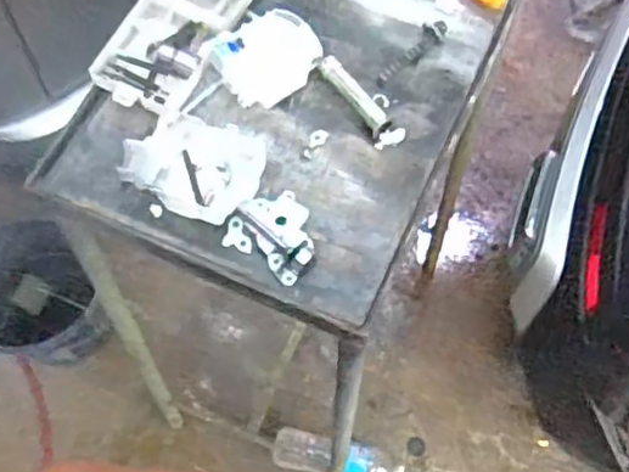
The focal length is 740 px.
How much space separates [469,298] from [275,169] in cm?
93.8

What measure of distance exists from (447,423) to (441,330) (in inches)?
7.70

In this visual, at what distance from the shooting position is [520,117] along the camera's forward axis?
5.708 feet

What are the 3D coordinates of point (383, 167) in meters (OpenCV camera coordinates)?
(0.063, -0.060, 0.671)

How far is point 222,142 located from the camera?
26.16 inches

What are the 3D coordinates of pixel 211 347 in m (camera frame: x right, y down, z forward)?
(-0.195, 0.214, 1.400)

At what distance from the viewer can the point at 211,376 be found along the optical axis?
138.2 cm

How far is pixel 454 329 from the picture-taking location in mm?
1491

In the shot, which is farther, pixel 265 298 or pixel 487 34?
pixel 487 34

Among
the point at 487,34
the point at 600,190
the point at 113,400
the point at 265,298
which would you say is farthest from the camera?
the point at 113,400

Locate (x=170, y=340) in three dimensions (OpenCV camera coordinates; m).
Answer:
(-0.273, 0.201, 1.413)

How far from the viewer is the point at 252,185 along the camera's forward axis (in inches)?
25.95

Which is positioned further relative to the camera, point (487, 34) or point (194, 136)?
point (487, 34)

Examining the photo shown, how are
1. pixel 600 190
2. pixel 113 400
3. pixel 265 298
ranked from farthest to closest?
pixel 113 400, pixel 600 190, pixel 265 298

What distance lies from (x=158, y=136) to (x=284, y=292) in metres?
0.179

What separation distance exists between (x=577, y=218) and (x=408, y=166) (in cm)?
62.4

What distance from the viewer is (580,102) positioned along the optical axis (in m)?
1.306

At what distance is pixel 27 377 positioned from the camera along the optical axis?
4.525 ft

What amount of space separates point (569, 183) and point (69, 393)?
3.248 feet

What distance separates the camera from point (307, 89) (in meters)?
0.710

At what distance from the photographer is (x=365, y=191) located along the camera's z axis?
0.662 metres

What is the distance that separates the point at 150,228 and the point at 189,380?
31.59 inches
